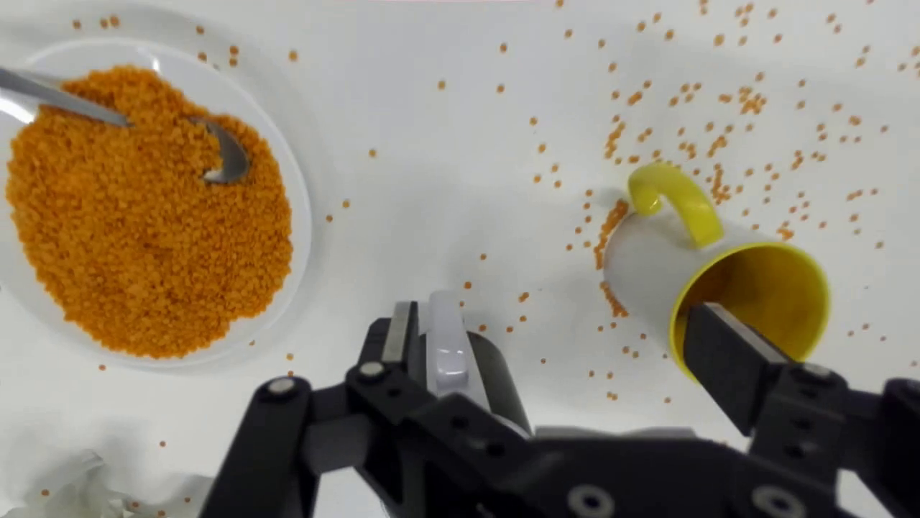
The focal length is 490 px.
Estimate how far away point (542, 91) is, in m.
0.293
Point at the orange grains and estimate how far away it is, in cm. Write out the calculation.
Pixel: (144, 230)
Edge pixels: (37, 279), (258, 135)
Size in pixels = √((258 - 37)² + (279 - 135)²) = 264 px
True size ≈ 16.1 cm
Depth = focal length × true size / size in pixels = 490 × 16.1 / 264 = 29.9 cm
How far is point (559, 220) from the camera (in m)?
0.318
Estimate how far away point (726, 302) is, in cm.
30.7
